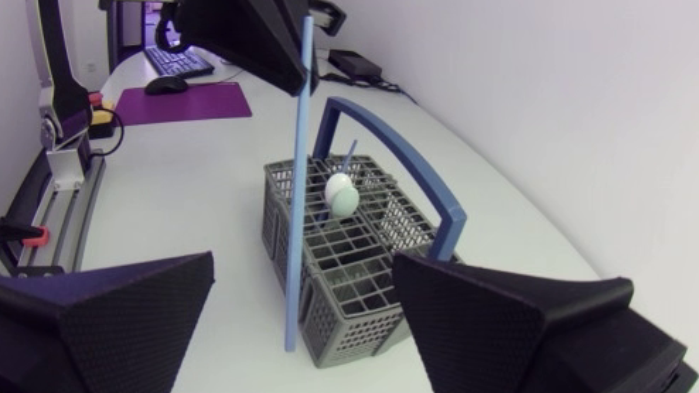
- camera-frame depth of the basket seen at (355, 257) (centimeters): 29.6
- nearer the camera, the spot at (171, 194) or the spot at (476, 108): spot at (171, 194)
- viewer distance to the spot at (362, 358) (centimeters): 32.8
